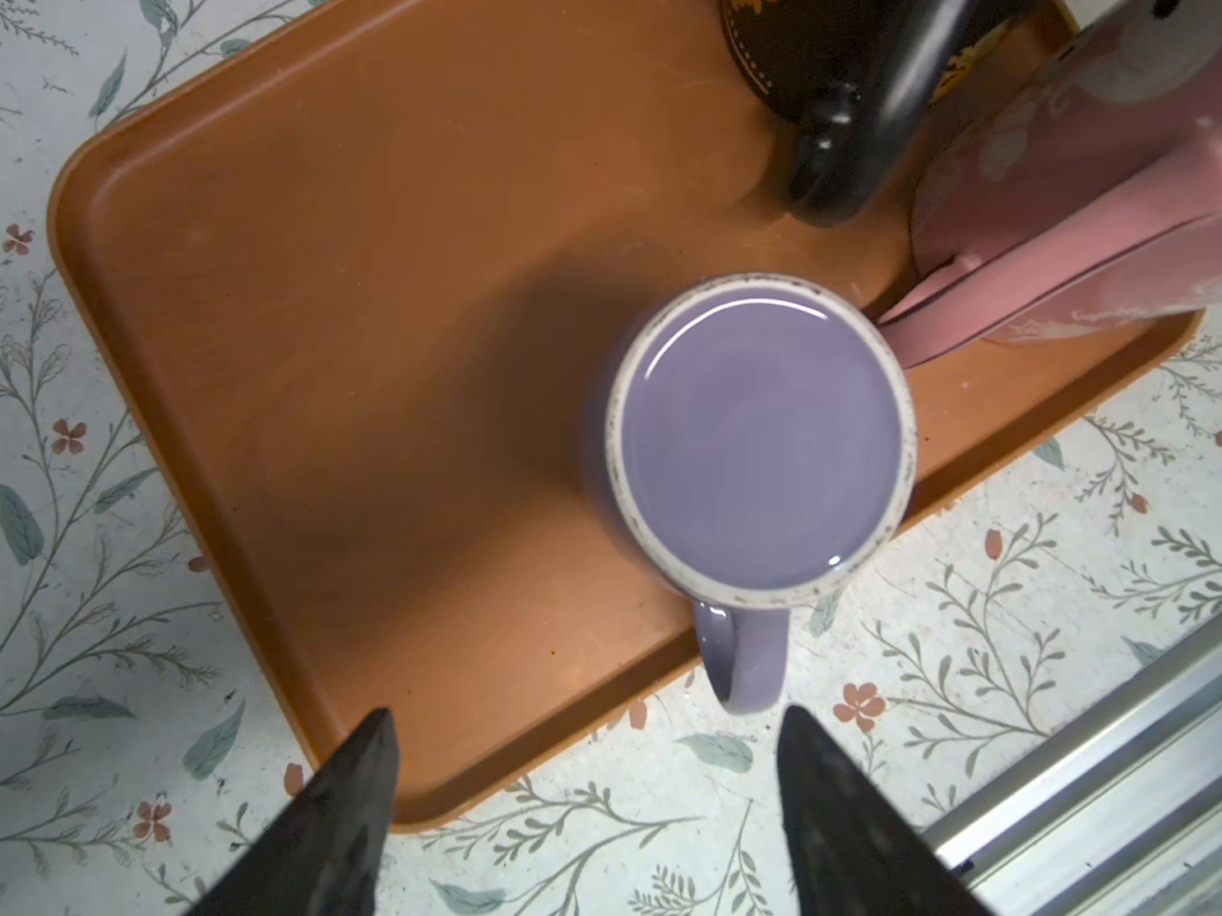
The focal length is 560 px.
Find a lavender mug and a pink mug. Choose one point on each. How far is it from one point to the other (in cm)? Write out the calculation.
Lavender mug: at (752, 418), depth ≈ 13.2 cm
Pink mug: at (1168, 182), depth ≈ 12.6 cm
Difference across the image ≈ 10.6 cm
Depth difference = 13.2 - 12.6 = 0.6 cm
Distance = √(difference across the image² + depth difference²) = √(10.6² + 0.6²) = 10.6 cm
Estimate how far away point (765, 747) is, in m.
0.214
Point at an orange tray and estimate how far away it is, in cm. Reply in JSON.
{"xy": [367, 243], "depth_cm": 21.6}
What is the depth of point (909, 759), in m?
0.214
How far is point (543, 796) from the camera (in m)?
0.211
